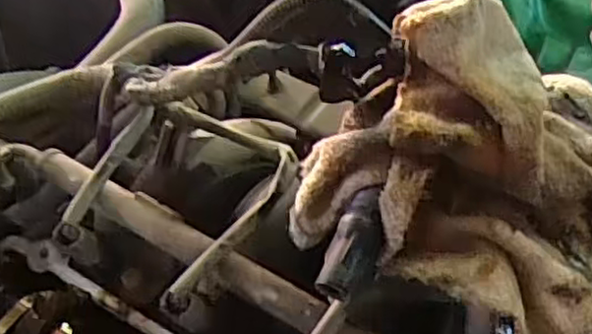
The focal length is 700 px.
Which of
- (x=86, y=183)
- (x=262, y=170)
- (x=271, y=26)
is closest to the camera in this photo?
(x=271, y=26)

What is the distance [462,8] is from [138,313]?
266mm

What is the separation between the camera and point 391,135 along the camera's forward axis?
0.344m

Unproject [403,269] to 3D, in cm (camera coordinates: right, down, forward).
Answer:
(5.6, 5.3, 35.7)

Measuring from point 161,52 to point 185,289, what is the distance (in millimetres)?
228

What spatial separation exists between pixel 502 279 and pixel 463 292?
0.066 ft

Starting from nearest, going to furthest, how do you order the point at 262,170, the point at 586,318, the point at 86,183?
the point at 586,318 < the point at 86,183 < the point at 262,170

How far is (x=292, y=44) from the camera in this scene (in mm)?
374

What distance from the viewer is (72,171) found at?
454mm

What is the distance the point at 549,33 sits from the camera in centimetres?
56.0

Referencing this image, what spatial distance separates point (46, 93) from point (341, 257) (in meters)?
0.268

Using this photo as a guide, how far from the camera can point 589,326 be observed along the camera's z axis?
325 millimetres

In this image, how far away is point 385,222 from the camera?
1.152ft

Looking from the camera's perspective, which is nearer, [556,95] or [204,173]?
[556,95]

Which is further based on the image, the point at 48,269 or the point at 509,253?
the point at 48,269

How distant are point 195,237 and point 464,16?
0.195 meters

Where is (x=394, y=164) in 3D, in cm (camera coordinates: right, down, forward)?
(5.0, -0.1, 35.2)

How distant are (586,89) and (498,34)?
0.261 ft

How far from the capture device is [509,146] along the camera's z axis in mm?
348

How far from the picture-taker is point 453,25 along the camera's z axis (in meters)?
0.354

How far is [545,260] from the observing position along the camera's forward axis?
0.341 m

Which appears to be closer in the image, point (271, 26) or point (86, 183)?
point (271, 26)

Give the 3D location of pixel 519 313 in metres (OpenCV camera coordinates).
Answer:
(0.109, 0.072, 0.331)
